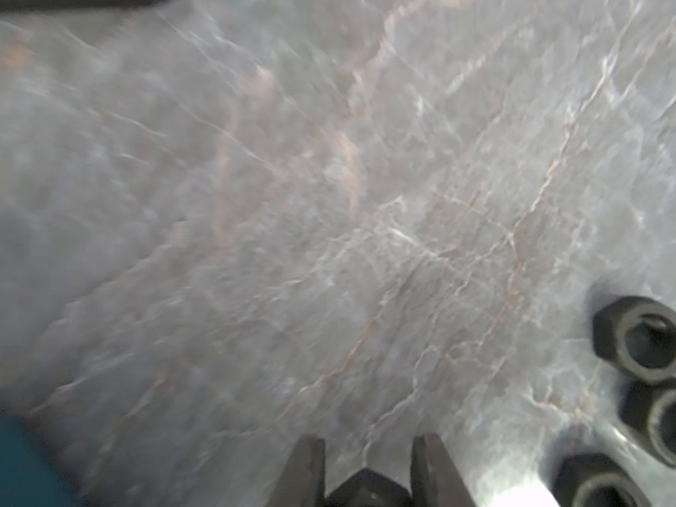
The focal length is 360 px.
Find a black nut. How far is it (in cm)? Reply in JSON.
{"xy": [640, 332], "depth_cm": 10.9}
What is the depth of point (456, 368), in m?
0.117
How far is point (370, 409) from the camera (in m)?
0.119
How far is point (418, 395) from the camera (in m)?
0.118
